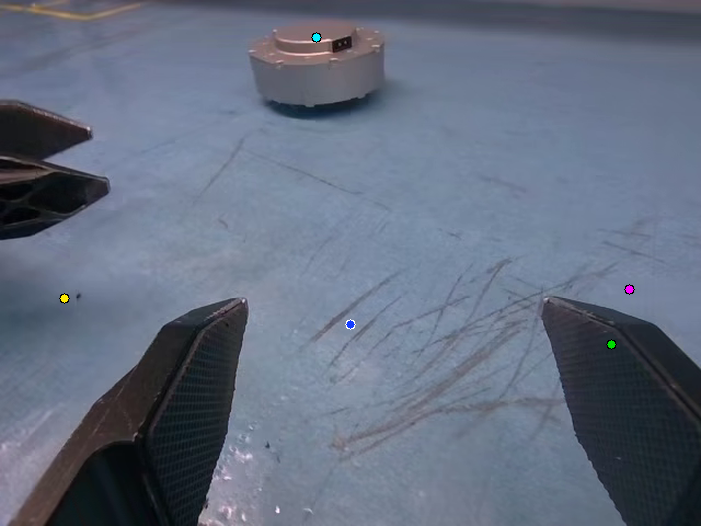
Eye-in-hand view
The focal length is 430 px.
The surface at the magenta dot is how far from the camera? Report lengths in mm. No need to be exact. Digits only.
165
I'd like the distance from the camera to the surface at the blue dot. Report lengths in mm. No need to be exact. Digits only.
162
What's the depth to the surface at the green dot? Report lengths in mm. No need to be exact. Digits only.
77
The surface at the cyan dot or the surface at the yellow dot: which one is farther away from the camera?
surface at the cyan dot
